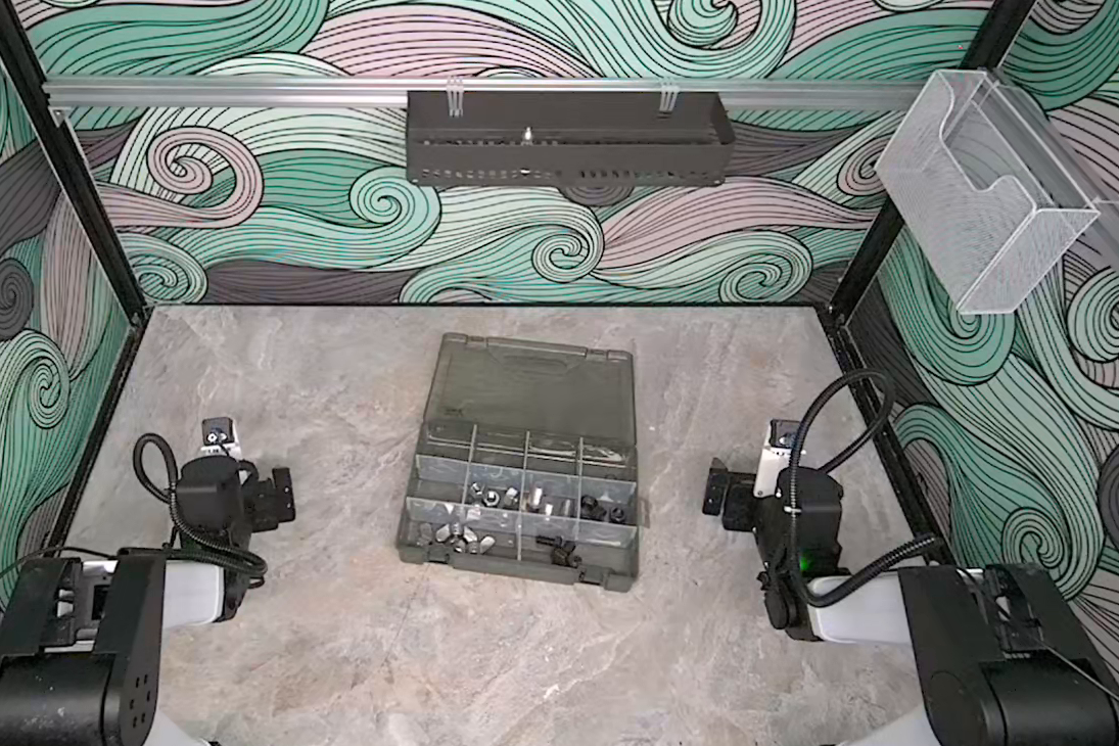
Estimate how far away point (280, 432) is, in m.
1.08
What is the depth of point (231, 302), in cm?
125.6
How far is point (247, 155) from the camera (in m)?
1.06
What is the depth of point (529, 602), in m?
0.91
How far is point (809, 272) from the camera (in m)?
1.24
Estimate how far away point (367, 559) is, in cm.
95.2
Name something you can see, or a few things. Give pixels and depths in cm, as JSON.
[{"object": "black hex bolt", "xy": [562, 555], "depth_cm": 93.4}]
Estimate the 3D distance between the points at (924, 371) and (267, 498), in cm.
93.1
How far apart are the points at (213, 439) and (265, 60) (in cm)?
48.8
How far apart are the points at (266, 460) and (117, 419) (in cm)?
24.0
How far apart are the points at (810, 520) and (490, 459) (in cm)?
44.3
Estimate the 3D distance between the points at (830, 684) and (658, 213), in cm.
67.9
